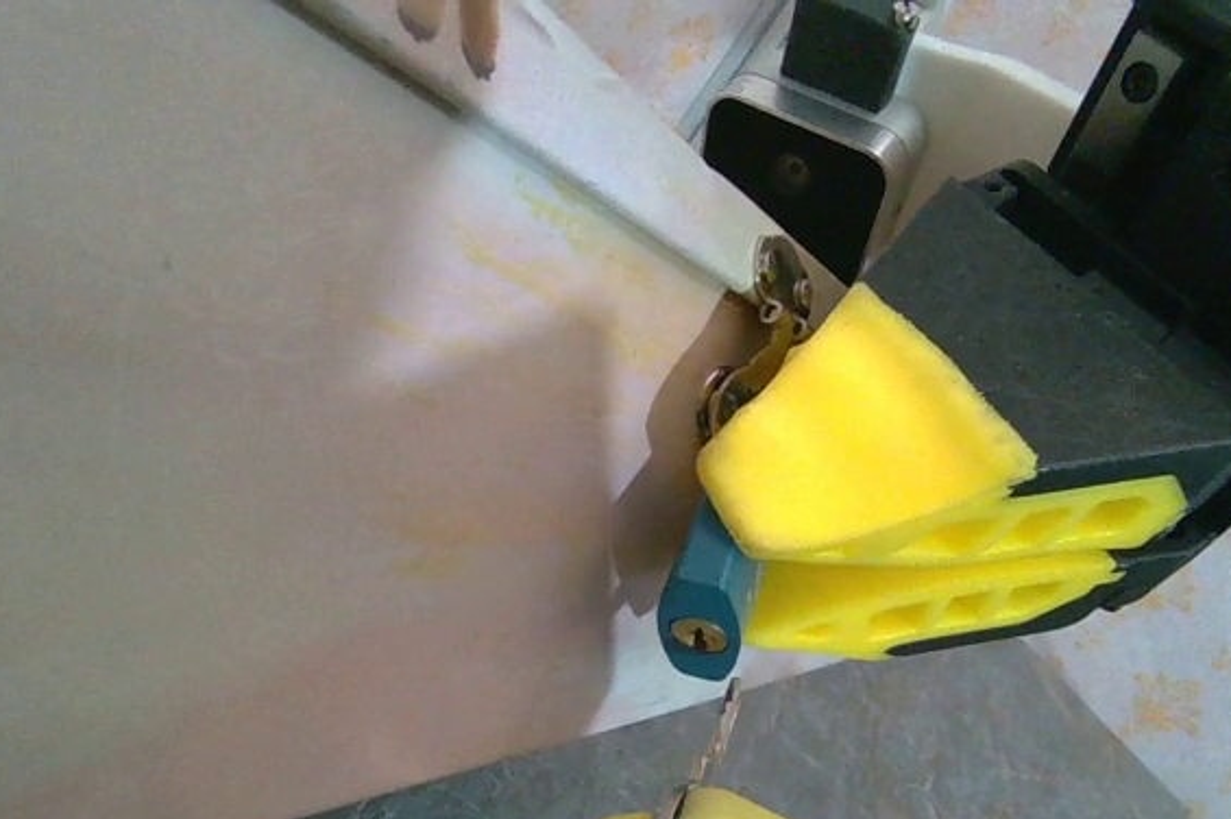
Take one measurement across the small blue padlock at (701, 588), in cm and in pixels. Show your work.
Physical size ≈ 1.1 cm
Opposite edges: (669, 578), (750, 604)
Apparent size = √((750 - 669)² + (604 - 578)²) = 85 px
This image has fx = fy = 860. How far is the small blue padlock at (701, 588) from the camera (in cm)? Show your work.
Depth = focal length × physical size / apparent size = 860 × 1.1 / 85 = 11.1 cm
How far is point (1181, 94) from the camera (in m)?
0.13
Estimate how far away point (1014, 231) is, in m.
0.13
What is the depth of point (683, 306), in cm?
10.9
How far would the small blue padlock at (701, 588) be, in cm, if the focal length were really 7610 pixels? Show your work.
Depth = focal length × physical size / apparent size = 7610 × 1.1 / 85 = 98.5 cm
